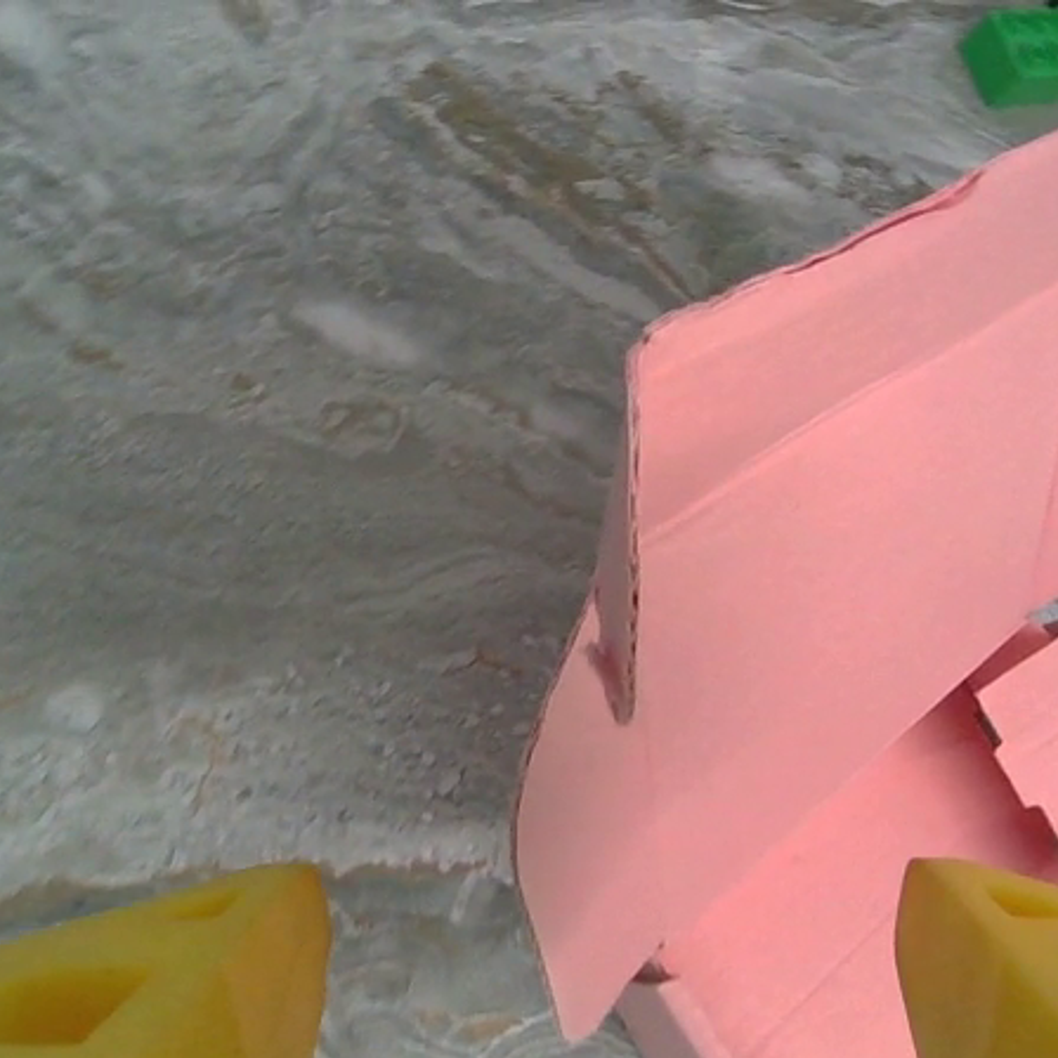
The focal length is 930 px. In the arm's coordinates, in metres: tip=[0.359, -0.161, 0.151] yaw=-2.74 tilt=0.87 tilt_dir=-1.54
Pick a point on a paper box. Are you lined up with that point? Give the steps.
Paper box: at (934, 423)
Where the gripper would land, going straight down: (377, 905)
Gap right in the picture ≈ 0.077 m
Gap up in the picture ≈ 0.085 m
Picture right, in the arm's axes = (cos(yaw), sin(yaw)) = (cos(-2.74), sin(-2.74)) = (-0.920, -0.391)
Picture up, in the arm's axes = (-sin(yaw), cos(yaw)) = (0.391, -0.920)
Move = gap right × picture right + gap up × picture up = 0.077 × (-0.920, -0.391) + 0.085 × (0.391, -0.920) = (-0.038, -0.108) m
Goal = tip + move = (0.359, -0.161) + (-0.038, -0.108) = (0.321, -0.269) m
Length of the move = √((-0.038)² + (-0.108)²) = 0.114 m
Lined up (within 0.02 m)? 0.114 ≥ 0.02, so no
